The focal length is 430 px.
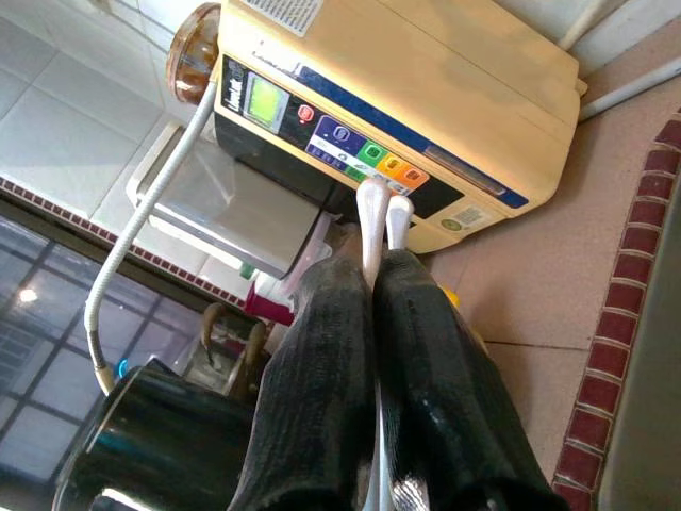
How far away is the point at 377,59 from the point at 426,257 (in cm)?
30.1

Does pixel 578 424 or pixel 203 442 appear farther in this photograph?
pixel 203 442

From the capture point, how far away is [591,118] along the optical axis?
1.150 feet

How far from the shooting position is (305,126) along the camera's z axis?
35.5 centimetres

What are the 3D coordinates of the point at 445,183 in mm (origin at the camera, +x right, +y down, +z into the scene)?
(85, -52, 342)

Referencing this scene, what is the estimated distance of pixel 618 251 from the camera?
0.851 feet

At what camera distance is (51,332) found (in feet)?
3.177

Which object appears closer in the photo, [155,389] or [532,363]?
[532,363]

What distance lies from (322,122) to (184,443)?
1.236ft

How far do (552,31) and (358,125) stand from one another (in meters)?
0.196

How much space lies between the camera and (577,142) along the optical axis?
1.155 ft

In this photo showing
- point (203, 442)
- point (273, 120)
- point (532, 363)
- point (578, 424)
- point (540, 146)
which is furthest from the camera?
point (203, 442)

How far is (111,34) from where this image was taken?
71.8cm

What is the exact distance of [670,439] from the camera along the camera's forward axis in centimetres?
22.6

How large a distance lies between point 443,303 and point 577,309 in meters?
0.242

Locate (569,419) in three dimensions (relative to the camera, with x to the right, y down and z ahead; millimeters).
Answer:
(128, 95, 234)

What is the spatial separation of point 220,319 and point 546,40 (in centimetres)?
59.0

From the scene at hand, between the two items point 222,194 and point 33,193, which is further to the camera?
point 33,193

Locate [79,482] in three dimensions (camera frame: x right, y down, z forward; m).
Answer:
(-0.280, 0.252, 0.456)

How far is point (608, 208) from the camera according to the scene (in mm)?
286

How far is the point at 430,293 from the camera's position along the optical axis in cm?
7.1

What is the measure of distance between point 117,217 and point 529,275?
780 mm

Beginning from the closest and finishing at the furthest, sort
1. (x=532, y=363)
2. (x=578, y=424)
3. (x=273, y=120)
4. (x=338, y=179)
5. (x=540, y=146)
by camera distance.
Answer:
1. (x=578, y=424)
2. (x=532, y=363)
3. (x=540, y=146)
4. (x=273, y=120)
5. (x=338, y=179)
